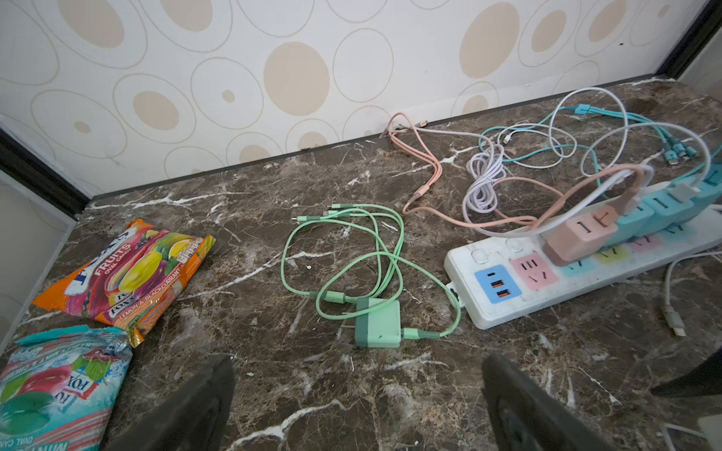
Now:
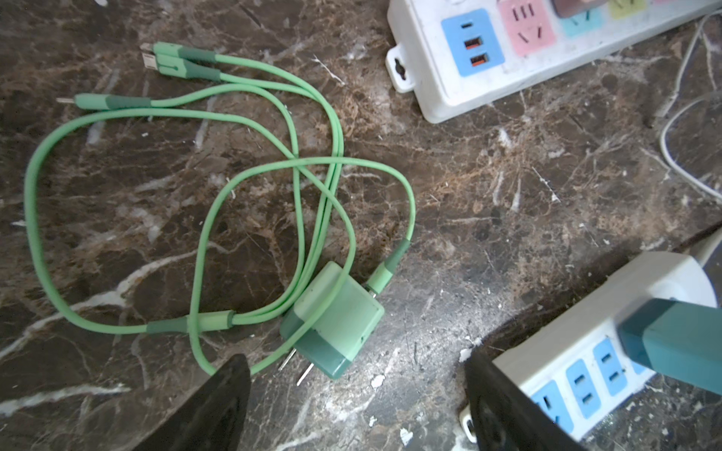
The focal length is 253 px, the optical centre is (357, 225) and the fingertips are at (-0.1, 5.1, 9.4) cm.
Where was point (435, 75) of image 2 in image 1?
[474, 302]
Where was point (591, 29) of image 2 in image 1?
[586, 271]
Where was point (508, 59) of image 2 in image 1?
[524, 292]
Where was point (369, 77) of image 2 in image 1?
[436, 298]
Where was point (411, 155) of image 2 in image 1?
[469, 350]
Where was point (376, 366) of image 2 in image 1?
out of view
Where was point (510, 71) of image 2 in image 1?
[527, 299]
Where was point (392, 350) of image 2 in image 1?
out of view
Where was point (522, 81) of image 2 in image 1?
[541, 304]
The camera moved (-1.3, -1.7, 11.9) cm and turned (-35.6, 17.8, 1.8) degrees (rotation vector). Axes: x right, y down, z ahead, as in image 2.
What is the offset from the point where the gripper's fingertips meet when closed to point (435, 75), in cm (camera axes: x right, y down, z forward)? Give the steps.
Same point in image 1: (474, 302)
Lens distortion: small, but non-square pixels can throw off triangulation
Estimated depth ≈ 14.7 cm
Right of the camera ≈ 4.5 cm
Down from the camera ≈ -8.1 cm
Offset = (right, down, depth) − fingertips = (4.5, -8.1, 14.7) − (-0.1, 5.1, 9.4) = (4.6, -13.2, 5.3) cm
Is that point where the fingertips would close? no
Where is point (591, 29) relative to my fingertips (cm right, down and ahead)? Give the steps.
Same point in image 1: (586, 271)
Lens distortion: small
With the camera's turn undone = (586, 271) rotated by (35.6, -17.8, -1.8) degrees = (482, 106)
Disparity in x = 482 − 591 = -109 px
Pixels from centre = 482 − 357 = 125 px
Depth = (focal length × move right − pixels from centre × move ahead) ÷ disparity = (253 × (-1.3) − 125 × 11.9) ÷ (-109) = (-328.9 − 1487.5) ÷ (-109) = -1816.4 ÷ (-109) = 16.7 cm
Right of the camera ≈ 15.5 cm
Down from the camera ≈ -12.1 cm
Offset = (right, down, depth) − fingertips = (15.5, -12.1, 16.7) − (-0.1, 5.1, 9.4) = (15.6, -17.2, 7.3) cm
Is that point where the fingertips would close? no
